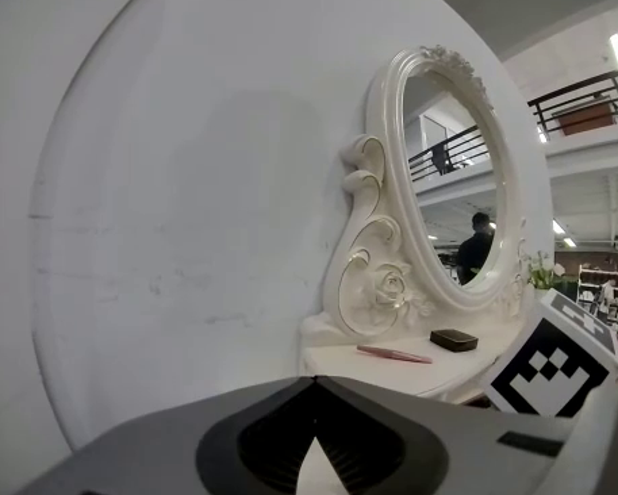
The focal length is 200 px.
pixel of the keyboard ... Not found
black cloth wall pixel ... No black cloth wall in this image
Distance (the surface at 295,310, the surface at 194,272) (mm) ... 159
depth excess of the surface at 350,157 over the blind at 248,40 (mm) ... No blind in view
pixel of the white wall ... 149,195
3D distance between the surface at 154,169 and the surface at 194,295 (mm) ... 194
